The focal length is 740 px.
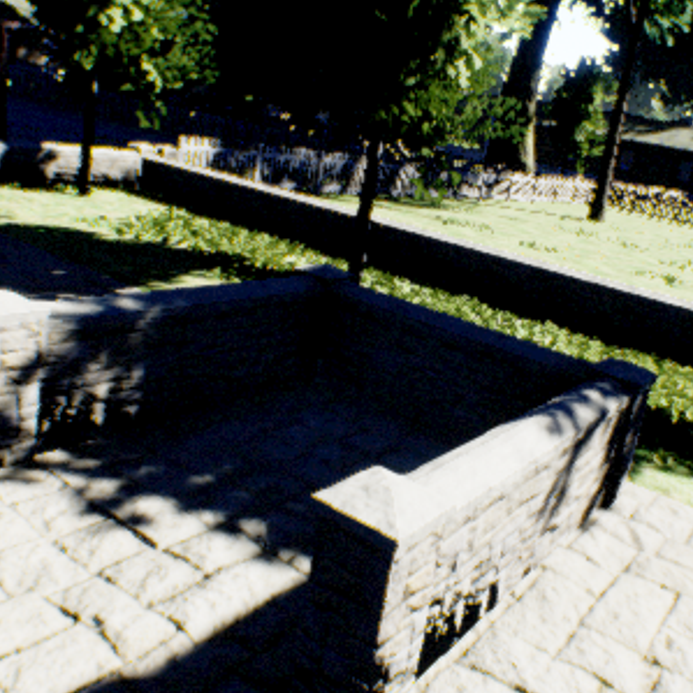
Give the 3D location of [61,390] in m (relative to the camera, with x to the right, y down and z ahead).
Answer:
(-1.89, 0.28, 5.44)

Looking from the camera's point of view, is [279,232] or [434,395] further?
[279,232]

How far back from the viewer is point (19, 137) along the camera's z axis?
937 inches

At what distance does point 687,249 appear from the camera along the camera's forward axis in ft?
83.3

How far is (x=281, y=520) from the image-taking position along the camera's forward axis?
5.01 m

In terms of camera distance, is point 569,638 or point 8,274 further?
point 8,274

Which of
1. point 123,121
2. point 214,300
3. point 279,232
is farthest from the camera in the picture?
point 123,121

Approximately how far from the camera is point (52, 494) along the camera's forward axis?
501 cm

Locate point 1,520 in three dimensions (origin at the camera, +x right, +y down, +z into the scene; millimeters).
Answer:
(-1939, 985, 4698)

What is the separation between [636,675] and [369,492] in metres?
2.00

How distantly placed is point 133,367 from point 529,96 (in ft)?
139

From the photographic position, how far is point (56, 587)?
4173 mm

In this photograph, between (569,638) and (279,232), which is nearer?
(569,638)

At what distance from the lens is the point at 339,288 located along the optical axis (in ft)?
23.5

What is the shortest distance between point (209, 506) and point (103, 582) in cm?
95

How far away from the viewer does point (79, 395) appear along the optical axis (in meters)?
5.56

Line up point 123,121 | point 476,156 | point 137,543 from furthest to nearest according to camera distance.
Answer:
point 476,156 → point 123,121 → point 137,543

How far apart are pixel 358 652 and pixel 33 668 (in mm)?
1491

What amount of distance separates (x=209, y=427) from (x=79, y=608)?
89.9 inches

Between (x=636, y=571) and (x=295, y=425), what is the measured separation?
2.98 meters

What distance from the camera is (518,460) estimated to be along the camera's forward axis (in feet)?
13.1

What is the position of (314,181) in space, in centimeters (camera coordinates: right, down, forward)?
(-81, -493, 2214)

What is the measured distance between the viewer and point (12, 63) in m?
63.0
